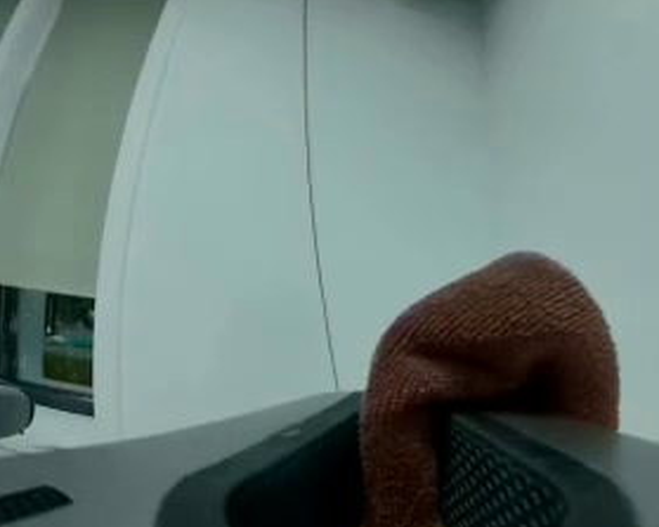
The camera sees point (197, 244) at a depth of 4.5 feet.
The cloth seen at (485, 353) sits 0.3 feet from the camera.
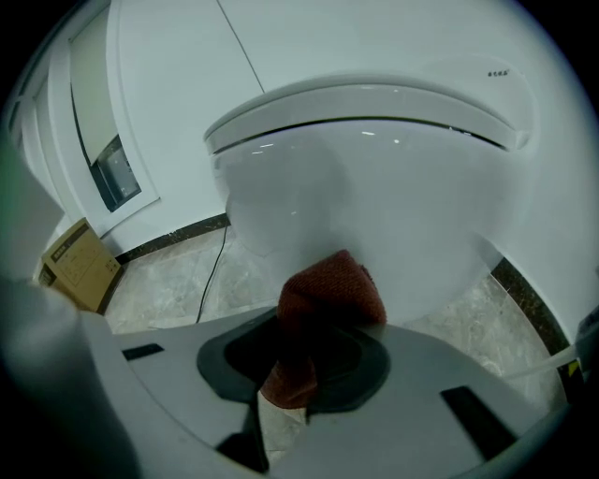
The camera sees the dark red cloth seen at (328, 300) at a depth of 0.3 feet.
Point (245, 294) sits 1.5 feet from the camera.
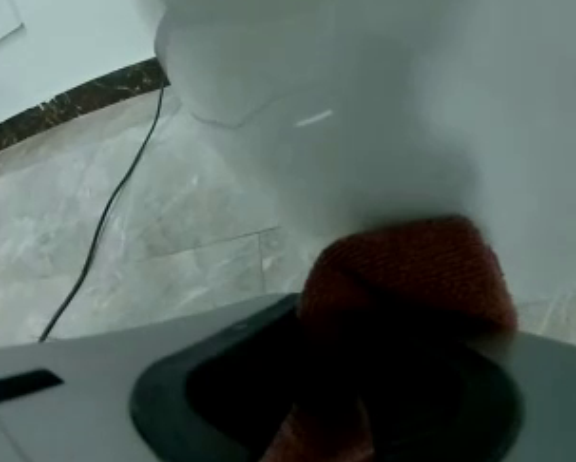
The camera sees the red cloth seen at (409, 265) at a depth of 0.3 feet.
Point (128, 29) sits 2.1 feet from the camera.
